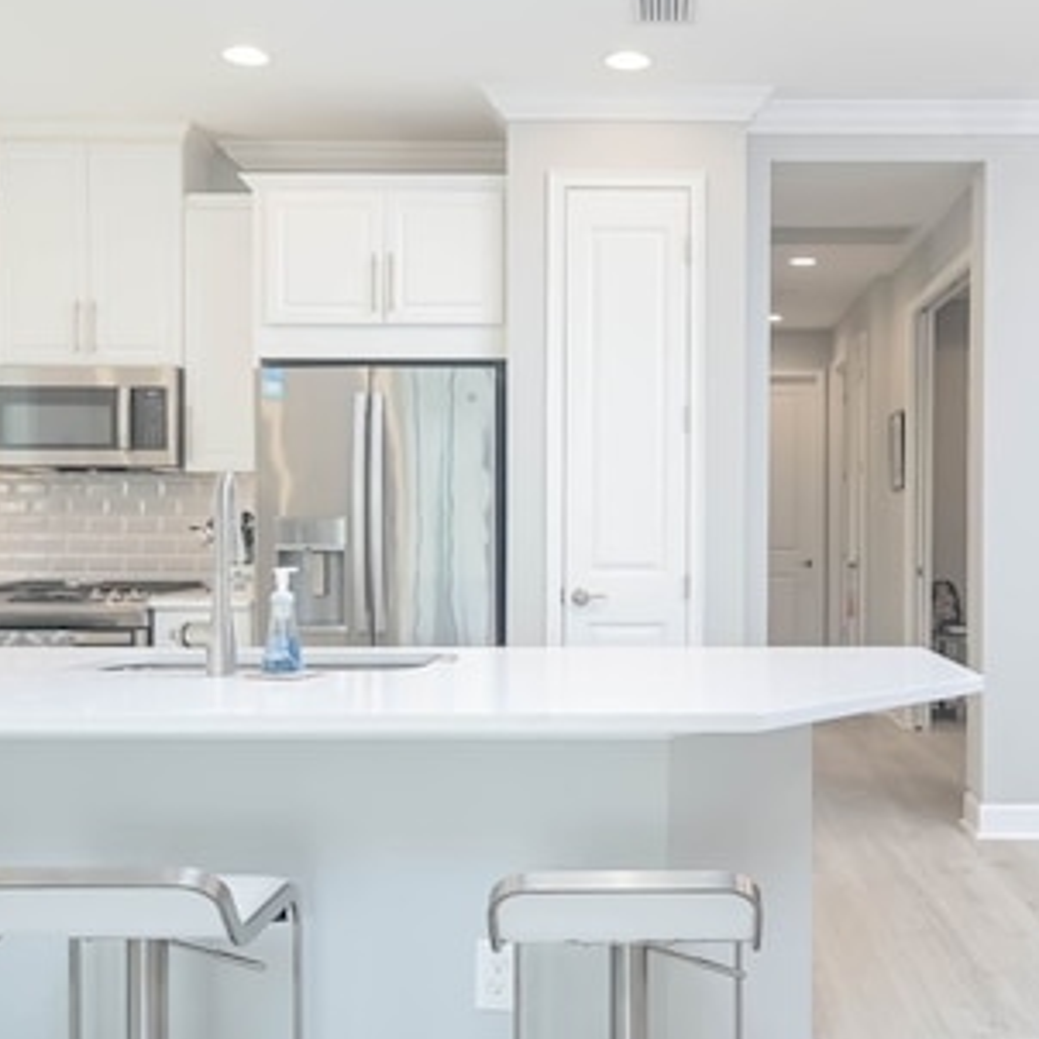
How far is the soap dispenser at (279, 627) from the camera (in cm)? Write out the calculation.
Edges: (282, 566), (282, 675)
True size ≈ 20.5 cm
Apparent size = 675 - 566 = 109 px
Focal length ≈ 1240 px
Depth = focal length * true size / apparent size = 1240 * 20.5 / 109 = 233.2 cm
